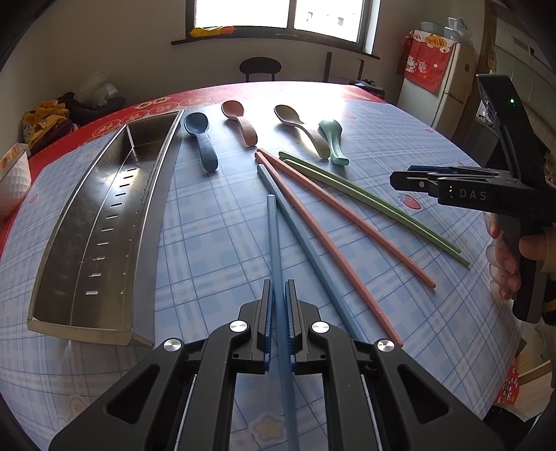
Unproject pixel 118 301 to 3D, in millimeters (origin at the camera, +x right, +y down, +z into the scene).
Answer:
(-109, 49, 113)

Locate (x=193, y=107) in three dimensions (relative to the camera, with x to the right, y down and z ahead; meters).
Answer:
(-0.170, -0.253, 0.362)

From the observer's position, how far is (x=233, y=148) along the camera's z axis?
24.4 cm

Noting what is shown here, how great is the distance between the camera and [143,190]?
0.186m

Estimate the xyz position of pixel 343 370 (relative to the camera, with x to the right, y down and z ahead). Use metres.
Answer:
(0.021, 0.044, 0.054)

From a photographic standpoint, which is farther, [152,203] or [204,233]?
[204,233]

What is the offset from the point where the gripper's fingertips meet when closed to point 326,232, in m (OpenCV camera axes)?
(0.040, -0.033, 0.036)

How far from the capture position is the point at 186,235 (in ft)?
0.510

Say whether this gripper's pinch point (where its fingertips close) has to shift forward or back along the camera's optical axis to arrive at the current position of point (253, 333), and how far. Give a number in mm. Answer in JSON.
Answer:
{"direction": "back", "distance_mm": 53}

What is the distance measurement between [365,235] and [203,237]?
0.424 feet

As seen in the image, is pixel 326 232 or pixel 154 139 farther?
pixel 154 139

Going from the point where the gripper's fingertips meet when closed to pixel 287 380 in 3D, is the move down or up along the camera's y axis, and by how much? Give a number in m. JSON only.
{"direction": "down", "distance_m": 0.047}

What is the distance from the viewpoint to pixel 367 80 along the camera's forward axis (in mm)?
1098

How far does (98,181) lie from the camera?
163mm

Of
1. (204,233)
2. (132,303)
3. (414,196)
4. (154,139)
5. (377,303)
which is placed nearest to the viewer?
(132,303)

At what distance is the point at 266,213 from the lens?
175 millimetres

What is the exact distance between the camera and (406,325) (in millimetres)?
117

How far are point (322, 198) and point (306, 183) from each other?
21 mm

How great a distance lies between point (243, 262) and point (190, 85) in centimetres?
129.0

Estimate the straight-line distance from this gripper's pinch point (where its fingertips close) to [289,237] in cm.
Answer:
4.4

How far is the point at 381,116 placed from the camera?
40.9cm

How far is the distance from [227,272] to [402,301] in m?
0.126

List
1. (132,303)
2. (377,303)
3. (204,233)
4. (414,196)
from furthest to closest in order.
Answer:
(414,196) > (204,233) > (377,303) > (132,303)

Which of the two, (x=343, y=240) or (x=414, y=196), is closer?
(x=343, y=240)

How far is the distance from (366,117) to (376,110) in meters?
0.109

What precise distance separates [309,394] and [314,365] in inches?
1.97

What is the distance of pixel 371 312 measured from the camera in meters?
0.124
